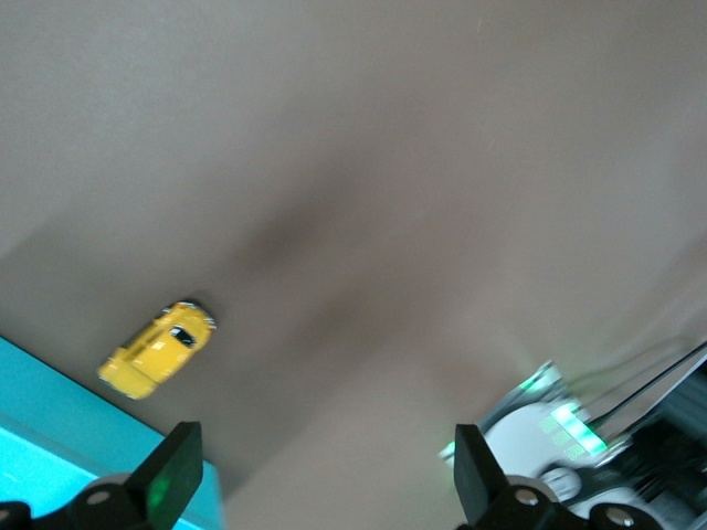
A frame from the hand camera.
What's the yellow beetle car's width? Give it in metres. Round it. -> Probably around 0.05 metres.
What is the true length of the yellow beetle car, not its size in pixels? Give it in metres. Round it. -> Looks like 0.10 metres.
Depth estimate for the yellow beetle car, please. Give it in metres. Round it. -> 0.38 metres, roughly.
